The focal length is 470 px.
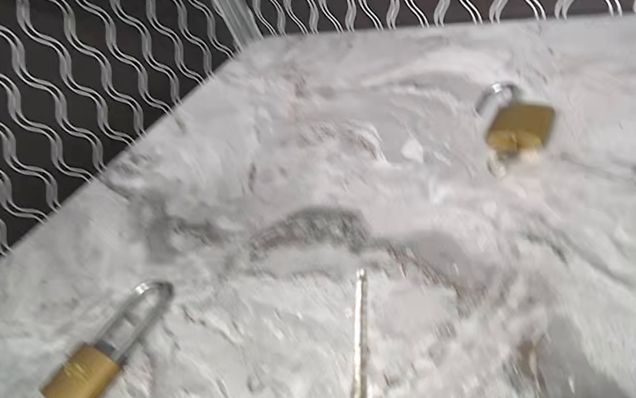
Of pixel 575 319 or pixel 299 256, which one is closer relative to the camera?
pixel 575 319

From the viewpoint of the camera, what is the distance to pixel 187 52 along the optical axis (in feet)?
2.76

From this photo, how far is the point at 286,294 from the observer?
1.235 ft

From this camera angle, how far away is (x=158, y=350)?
39.5cm

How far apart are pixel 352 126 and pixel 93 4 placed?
471mm

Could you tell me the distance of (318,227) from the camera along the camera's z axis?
0.42 m

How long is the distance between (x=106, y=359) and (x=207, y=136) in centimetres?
31.8

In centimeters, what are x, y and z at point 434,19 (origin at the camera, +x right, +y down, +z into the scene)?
(16.6, -23.7, 64.1)

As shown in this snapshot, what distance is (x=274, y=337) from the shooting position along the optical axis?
35.3 centimetres

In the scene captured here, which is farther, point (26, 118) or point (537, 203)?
point (26, 118)

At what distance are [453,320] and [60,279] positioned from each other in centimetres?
43.7

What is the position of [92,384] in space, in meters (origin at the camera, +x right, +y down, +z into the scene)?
(-0.172, 0.134, 0.382)

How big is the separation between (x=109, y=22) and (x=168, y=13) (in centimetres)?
9.9

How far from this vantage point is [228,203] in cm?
50.6

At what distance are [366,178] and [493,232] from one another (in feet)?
0.46

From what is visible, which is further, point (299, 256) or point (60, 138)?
point (60, 138)

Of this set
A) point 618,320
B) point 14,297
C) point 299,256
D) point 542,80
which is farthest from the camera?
point 14,297

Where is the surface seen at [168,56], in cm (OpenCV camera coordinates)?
(-25.0, -22.8, 82.1)

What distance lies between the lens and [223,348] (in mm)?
367

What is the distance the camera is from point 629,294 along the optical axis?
258 mm

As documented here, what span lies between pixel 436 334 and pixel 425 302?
0.99 inches

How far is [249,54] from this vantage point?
80.6 cm

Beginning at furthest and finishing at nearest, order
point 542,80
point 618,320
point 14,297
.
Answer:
point 14,297 → point 542,80 → point 618,320
